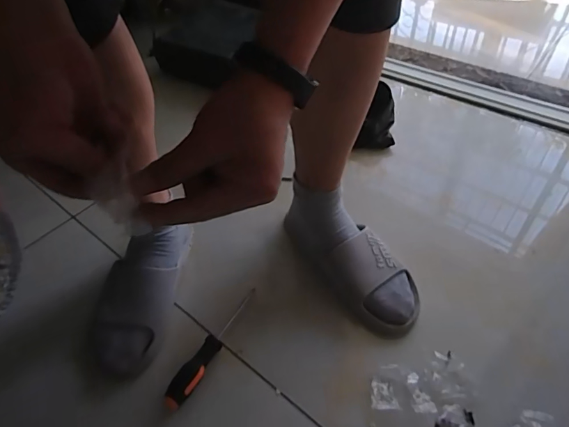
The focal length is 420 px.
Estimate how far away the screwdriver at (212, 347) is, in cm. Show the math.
Edges: (254, 289), (167, 406)
Real size across the view ≈ 20.2 cm
Apparent size = √((254 − 167)² + (406 − 289)²) = 146 px
Distance = focal length × real size / apparent size = 420 × 20.2 / 146 = 58.1 cm
